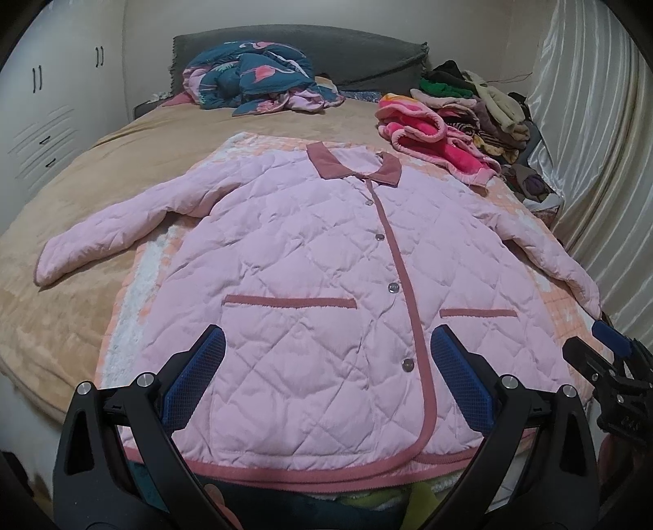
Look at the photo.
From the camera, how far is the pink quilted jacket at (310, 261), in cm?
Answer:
31.3cm
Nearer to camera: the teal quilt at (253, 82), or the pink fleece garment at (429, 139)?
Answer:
the pink fleece garment
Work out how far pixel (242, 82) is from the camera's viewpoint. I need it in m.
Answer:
0.959m
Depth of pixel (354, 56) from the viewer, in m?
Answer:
1.511m
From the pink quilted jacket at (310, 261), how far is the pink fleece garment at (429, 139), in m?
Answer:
0.696m
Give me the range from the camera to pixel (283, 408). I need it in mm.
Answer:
187mm
